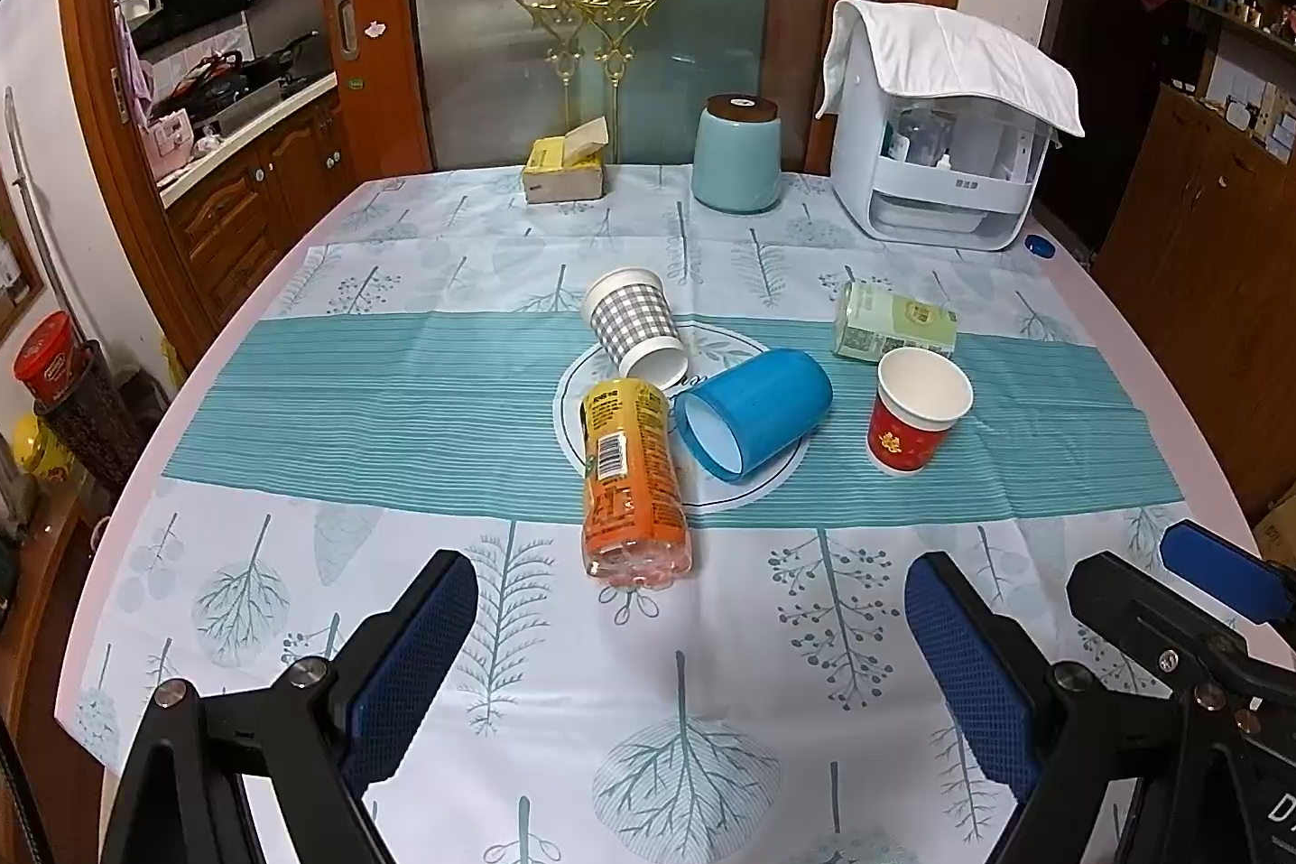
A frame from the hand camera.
Prompt: Would moving the red paper cup seen at [916, 411] rightward in the camera view bring it horizontally closer to the grey checked paper cup seen at [636, 327]?
Response: no

Prompt: A rangefinder aimed at the teal canister seen at [735, 155] accidentally measured the grey checked paper cup seen at [636, 327] instead. Is the resulting reading for the teal canister seen at [735, 155] too low or too high?
Response: too low

Prompt: If air were blown at the white covered appliance seen at [946, 155] from the photo's middle outward, which way would the white covered appliance seen at [946, 155] be pushed, right or left?
Response: right

Prompt: For a loop over y counting up from 0 in top-left-origin pixel coordinates, which is reached first, the orange bottle seen at [630, 485] or the grey checked paper cup seen at [636, 327]?
Response: the grey checked paper cup

Prompt: Pushing the green packet seen at [896, 322] from its left side in the image, would it travel toward the middle or the edge of the photo?
Response: the edge

